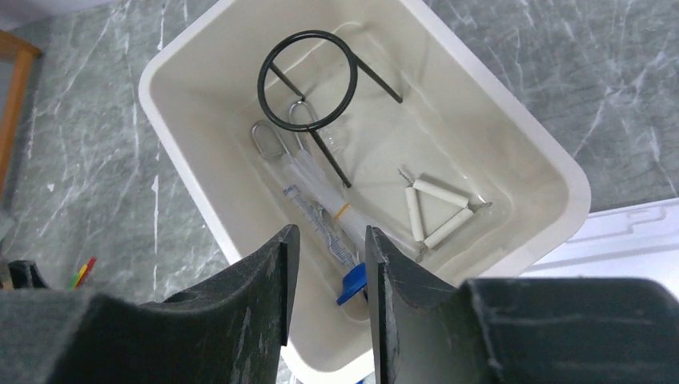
Seen from the camera, the spot at pixel (336, 244) lies at a depth of 13.3 in.
Given the spot at pixel (429, 78) and the spot at pixel (525, 302), the farther one from the lens is the spot at pixel (429, 78).
The spot at pixel (251, 285) is at a depth of 3.3 in.
From where the picture was taken, the spot at pixel (596, 178) is about 12.7 in away.
Between the spot at pixel (384, 353) and the spot at pixel (251, 285), the distance is 1.5 in.
